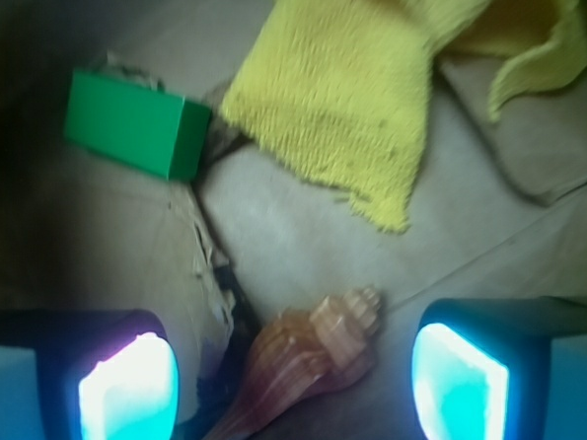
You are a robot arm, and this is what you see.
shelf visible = false
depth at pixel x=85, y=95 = 123 millimetres
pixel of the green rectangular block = x=138, y=122
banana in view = false
